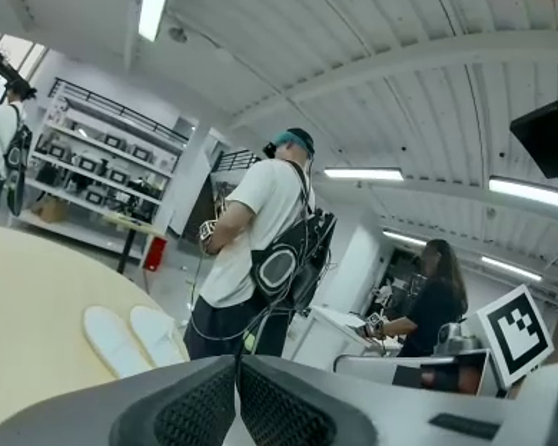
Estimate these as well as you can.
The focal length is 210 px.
Input: Give the depth of the surface at (52, 263) relative to the camera. Use a full sentence.
Output: The distance between the camera and the surface at (52, 263) comes out to 0.46 m.
Input: Give the depth of the surface at (93, 152) relative to the camera. Use a full sentence.
Output: The distance between the camera and the surface at (93, 152) comes out to 2.36 m.
Input: Give the depth of the surface at (206, 112) relative to the camera. Use a full sentence.
Output: The distance between the camera and the surface at (206, 112) comes out to 3.56 m.
Input: Give the depth of the surface at (202, 85) relative to the camera. Use a full sentence.
Output: The distance between the camera and the surface at (202, 85) comes out to 3.06 m.
Input: Give the depth of the surface at (385, 136) relative to the camera. Use a full sentence.
Output: The distance between the camera and the surface at (385, 136) comes out to 2.78 m.
Input: Give the depth of the surface at (46, 268) relative to the camera. Use a full sentence.
Output: The distance between the camera and the surface at (46, 268) comes out to 0.43 m.
Input: How far into the scene is the surface at (66, 385), counting from the camera? Use a full sentence.
Output: From the lens, the surface at (66, 385) is about 0.18 m away.
